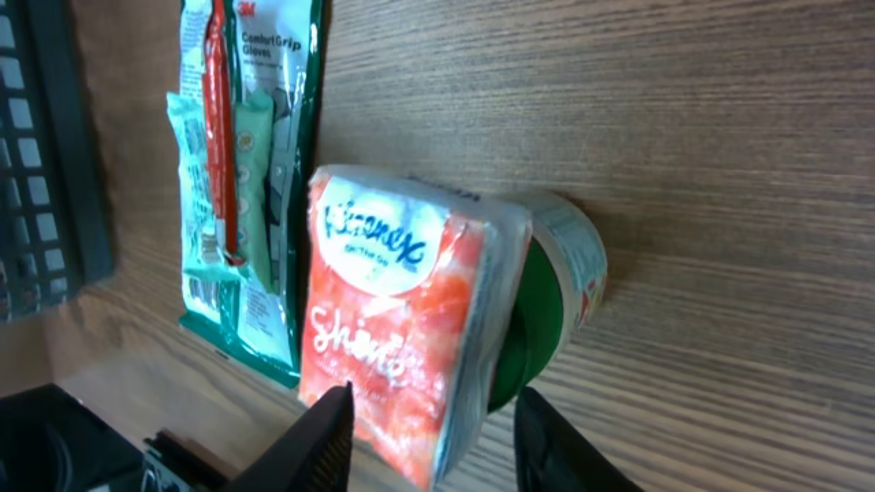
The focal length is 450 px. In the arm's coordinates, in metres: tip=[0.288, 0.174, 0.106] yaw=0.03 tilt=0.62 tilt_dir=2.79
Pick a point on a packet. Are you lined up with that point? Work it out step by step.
Packet: at (420, 245)
Spot straight below the gripper: (454, 388)
Error right in the image ≈ -0.009 m
Error up in the image ≈ 0.033 m
Image right, in the arm's axes = (cos(yaw), sin(yaw)) = (cos(0.03), sin(0.03)) = (1.000, 0.030)
Image up, in the arm's axes = (-sin(yaw), cos(yaw)) = (-0.030, 1.000)
Move = error right × image right + error up × image up = -0.009 × (1.000, 0.030) + 0.033 × (-0.030, 1.000) = (-0.010, 0.033) m
Target = tip + move = (0.288, 0.174) + (-0.010, 0.033) = (0.278, 0.207) m
Distance to move = √((-0.010)² + 0.033²) = 0.034 m
Lined up (within 0.02 m)? 0.034 ≥ 0.02, so no
